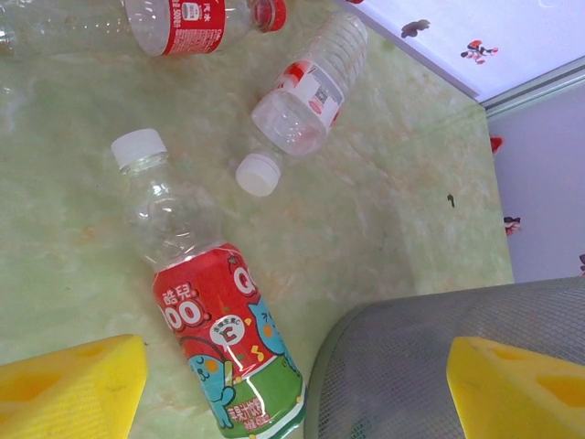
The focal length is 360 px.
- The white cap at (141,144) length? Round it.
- 3 cm.
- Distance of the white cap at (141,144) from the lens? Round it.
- 22 cm.
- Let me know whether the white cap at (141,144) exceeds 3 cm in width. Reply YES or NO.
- NO.
